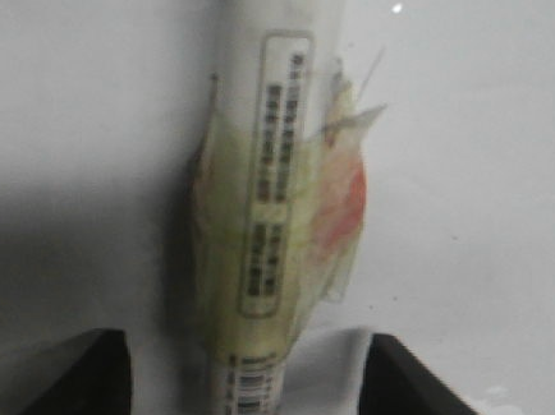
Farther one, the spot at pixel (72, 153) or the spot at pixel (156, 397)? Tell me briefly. The spot at pixel (156, 397), it's more distant.
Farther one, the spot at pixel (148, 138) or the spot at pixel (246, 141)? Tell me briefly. The spot at pixel (148, 138), it's more distant.
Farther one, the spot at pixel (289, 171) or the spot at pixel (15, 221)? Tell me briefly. The spot at pixel (15, 221), it's more distant.
